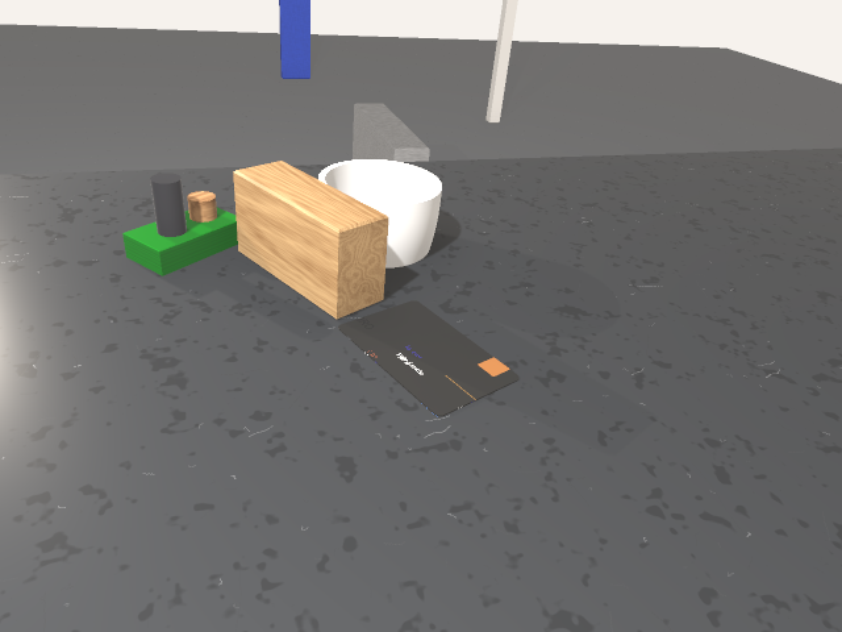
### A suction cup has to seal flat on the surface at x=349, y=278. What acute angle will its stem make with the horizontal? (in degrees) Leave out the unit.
0

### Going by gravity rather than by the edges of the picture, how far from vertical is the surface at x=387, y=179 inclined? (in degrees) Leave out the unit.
2

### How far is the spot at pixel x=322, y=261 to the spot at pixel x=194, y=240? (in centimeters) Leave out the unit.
9

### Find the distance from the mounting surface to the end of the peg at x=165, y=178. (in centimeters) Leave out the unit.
3

